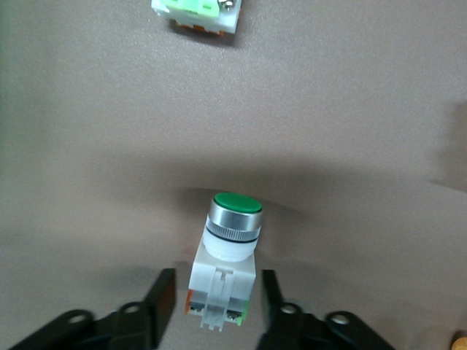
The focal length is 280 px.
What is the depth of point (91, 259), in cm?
16.9
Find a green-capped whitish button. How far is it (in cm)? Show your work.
Location: (236, 202)
Opposite edges: (215, 197), (261, 208)
Apparent size = sqrt((261 - 215)^2 + (208 - 197)^2) = 47 px
Physical size: about 2.4 cm
Distance from the camera = focal length * physical size / apparent size = 280 * 2.4 / 47 = 14.3 cm
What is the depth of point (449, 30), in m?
0.138
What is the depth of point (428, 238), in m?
0.163
